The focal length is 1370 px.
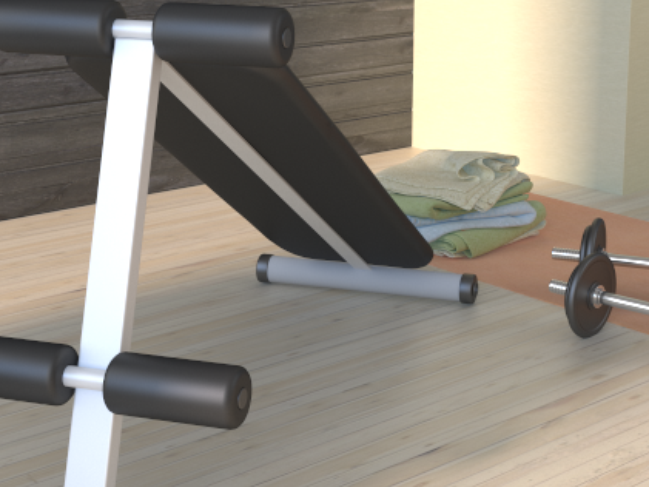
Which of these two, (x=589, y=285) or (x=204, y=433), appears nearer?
(x=204, y=433)

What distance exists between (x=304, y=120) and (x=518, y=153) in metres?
2.18

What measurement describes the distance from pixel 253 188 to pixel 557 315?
766mm

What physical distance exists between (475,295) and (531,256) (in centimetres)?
41

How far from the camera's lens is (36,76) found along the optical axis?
360 centimetres

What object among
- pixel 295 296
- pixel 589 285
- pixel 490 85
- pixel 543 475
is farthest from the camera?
pixel 490 85

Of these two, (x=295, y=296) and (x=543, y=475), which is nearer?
(x=543, y=475)

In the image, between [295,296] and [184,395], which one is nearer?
[184,395]

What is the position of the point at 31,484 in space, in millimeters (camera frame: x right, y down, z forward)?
(-445, 365, 2157)

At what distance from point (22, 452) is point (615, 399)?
1024 mm

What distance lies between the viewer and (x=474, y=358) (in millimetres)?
2659

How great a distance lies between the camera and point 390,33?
4380 mm

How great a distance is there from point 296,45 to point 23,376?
2.44 meters

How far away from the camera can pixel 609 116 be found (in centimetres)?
389

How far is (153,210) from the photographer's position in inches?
147

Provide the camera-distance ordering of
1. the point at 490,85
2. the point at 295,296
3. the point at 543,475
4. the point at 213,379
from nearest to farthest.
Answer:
the point at 213,379, the point at 543,475, the point at 295,296, the point at 490,85

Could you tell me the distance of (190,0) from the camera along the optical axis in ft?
12.7

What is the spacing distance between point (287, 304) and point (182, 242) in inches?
21.8

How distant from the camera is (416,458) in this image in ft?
7.33

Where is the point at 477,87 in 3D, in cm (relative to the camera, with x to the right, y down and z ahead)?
(48, -49, 427)

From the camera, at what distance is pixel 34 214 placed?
3699 millimetres

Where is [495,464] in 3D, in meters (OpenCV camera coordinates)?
(0.27, 0.35, 2.21)

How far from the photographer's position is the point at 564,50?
397 cm
